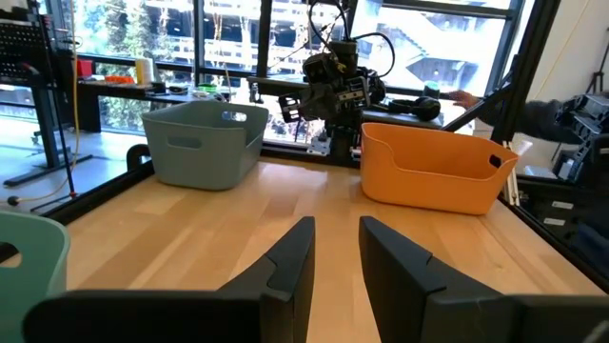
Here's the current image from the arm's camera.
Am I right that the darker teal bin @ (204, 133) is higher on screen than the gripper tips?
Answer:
Yes.
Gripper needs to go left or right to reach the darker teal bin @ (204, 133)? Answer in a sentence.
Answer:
To grasp the darker teal bin @ (204, 133), the jaws have to slide left.
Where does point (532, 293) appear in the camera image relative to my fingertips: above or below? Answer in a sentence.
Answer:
Point (532, 293) appears below the fingertips in the camera image.
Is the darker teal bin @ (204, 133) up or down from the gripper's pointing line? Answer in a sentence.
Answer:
In the gripper's frame, the vertical direction toward the darker teal bin @ (204, 133) is down.
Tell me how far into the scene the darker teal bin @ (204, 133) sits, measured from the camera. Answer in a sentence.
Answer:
The range from the camera to the darker teal bin @ (204, 133) is 49.8 cm.
